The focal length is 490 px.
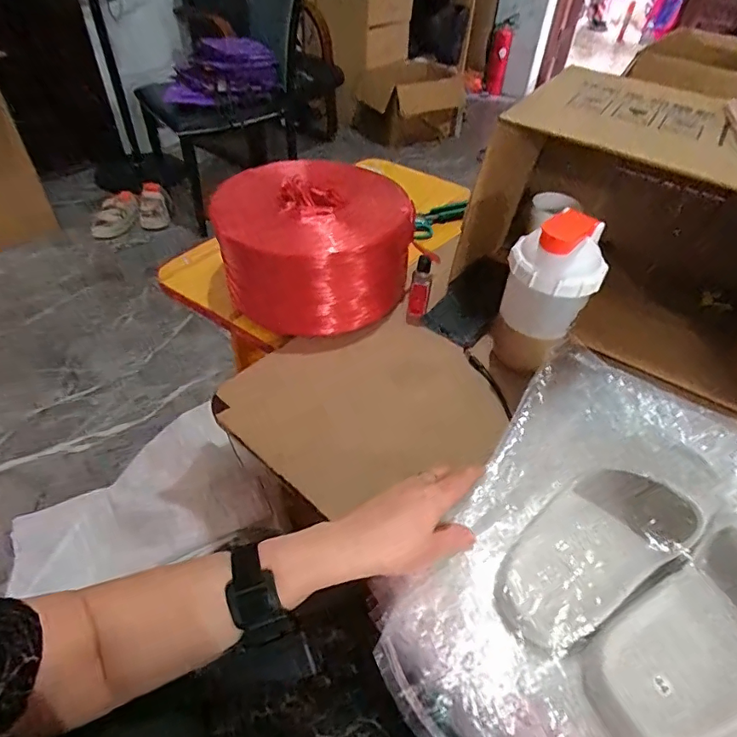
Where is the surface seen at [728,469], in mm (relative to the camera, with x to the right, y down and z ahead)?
(372, 104, 506)

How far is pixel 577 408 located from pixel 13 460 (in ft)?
4.59

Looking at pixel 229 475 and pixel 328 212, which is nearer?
pixel 328 212

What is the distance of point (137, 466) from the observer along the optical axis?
1.21 meters

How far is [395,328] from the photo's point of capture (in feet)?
2.18

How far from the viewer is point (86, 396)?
1.45 meters

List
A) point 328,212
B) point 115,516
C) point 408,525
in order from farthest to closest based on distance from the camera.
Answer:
point 115,516 > point 328,212 > point 408,525

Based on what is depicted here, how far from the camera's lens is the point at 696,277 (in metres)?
0.75

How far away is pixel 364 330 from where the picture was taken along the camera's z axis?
0.65m

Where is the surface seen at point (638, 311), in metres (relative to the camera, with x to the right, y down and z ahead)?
(0.436, -0.093, 0.788)

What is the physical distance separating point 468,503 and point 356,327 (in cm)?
29.5

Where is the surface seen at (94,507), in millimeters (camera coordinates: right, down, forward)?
(-597, 303, 1062)

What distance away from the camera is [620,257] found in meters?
0.80

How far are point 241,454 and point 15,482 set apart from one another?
681 mm

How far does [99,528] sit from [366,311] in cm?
75.2

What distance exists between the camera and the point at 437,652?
0.38 meters

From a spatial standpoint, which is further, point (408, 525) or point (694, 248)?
point (694, 248)

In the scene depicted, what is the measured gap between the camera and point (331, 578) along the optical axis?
0.37 meters

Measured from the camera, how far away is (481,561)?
1.402 feet

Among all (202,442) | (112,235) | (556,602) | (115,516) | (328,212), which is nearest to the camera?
(556,602)

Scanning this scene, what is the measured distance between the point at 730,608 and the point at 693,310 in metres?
0.52

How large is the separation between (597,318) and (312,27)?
230.9cm

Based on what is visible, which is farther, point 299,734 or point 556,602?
point 299,734
